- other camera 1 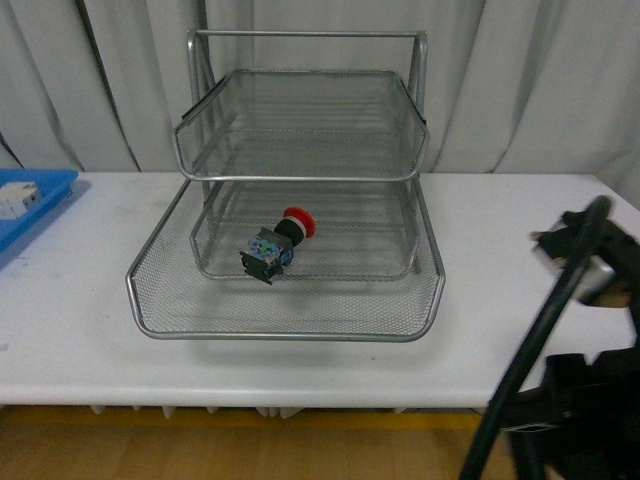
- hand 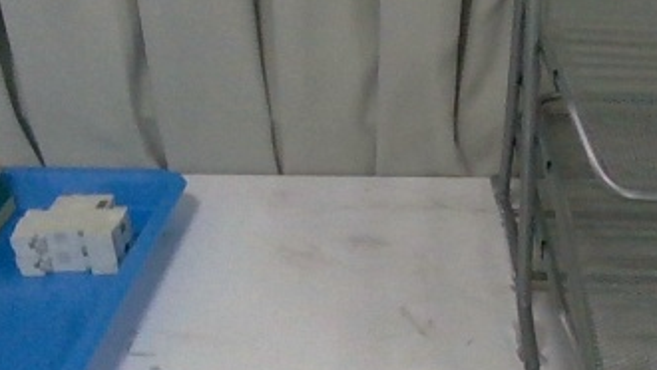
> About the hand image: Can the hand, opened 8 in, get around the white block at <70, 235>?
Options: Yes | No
Yes
